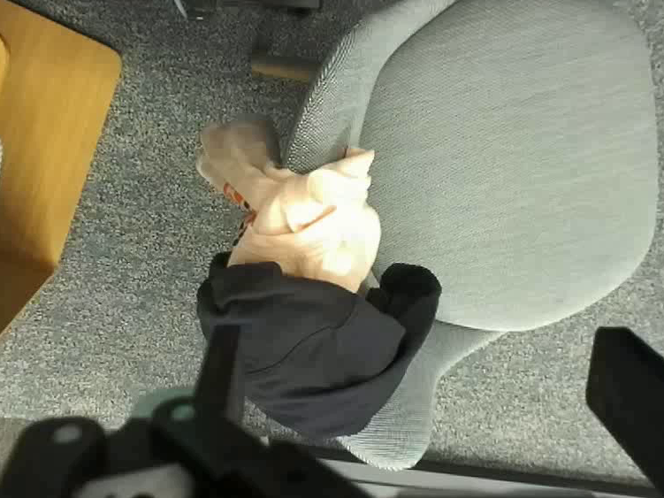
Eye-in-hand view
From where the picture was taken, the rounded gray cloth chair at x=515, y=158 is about 0.864 meters away.
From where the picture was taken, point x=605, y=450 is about 1.619 meters away.
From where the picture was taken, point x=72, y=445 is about 0.100 meters away.
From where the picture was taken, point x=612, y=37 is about 0.849 meters away.
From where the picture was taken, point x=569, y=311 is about 0.938 meters away.
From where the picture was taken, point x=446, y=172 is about 0.859 meters away.
